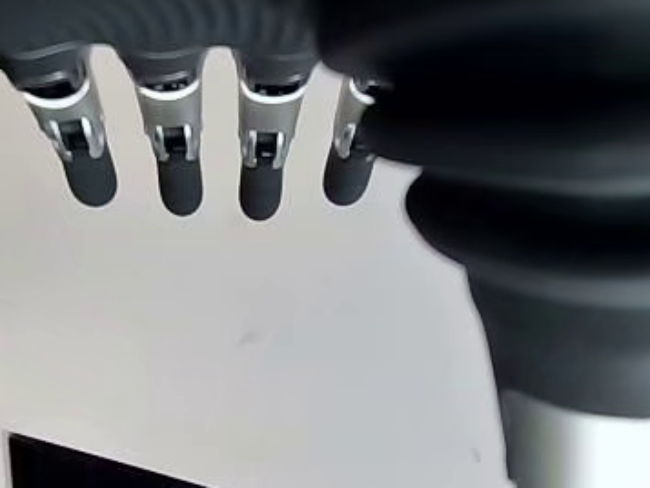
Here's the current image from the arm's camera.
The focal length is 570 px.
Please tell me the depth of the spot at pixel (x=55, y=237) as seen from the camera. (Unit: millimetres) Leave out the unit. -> 494
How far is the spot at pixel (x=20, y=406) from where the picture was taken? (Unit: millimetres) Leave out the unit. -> 537
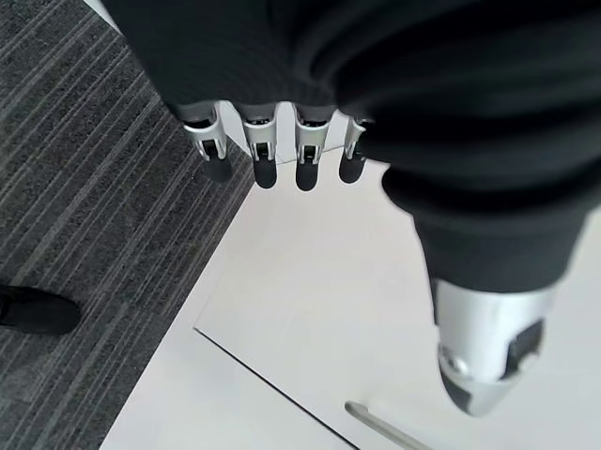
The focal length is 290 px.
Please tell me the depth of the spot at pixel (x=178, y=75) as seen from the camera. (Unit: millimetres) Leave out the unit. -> 77
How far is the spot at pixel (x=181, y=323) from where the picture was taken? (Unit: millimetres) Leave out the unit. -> 622
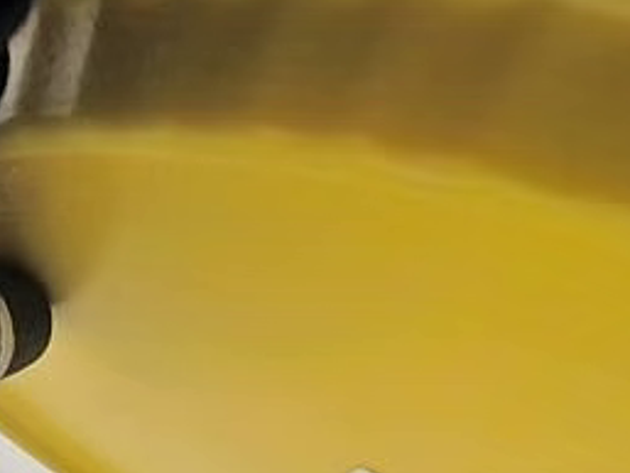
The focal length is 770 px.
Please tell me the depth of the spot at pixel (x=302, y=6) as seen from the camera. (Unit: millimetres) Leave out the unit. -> 66
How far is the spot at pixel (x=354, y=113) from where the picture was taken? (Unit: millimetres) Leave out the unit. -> 62
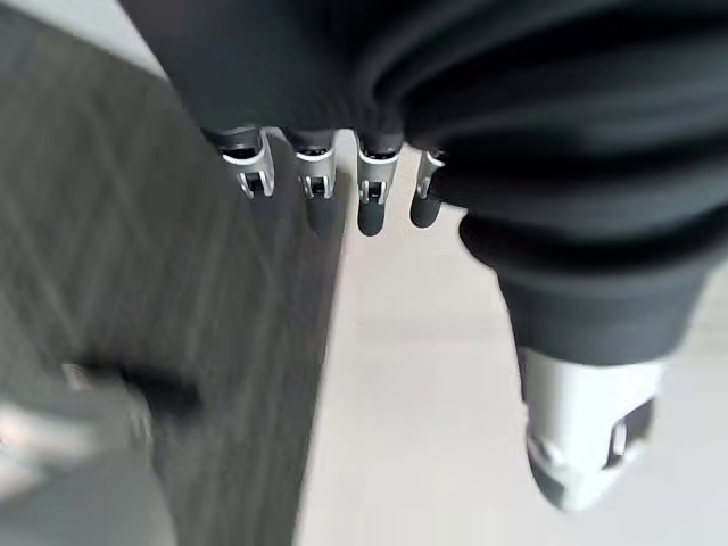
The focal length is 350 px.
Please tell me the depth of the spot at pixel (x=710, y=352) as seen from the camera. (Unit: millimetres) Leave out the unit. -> 352
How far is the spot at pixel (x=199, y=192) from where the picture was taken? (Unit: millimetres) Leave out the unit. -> 647
